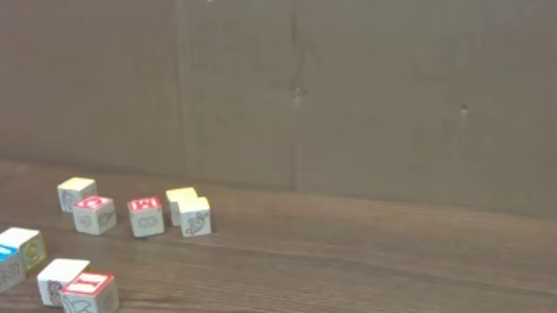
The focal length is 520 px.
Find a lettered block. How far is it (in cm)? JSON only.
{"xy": [96, 220], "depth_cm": 52.9}
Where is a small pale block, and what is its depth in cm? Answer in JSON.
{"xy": [64, 269], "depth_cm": 42.1}
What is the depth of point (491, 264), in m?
0.505
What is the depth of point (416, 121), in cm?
59.1
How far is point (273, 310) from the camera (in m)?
0.428
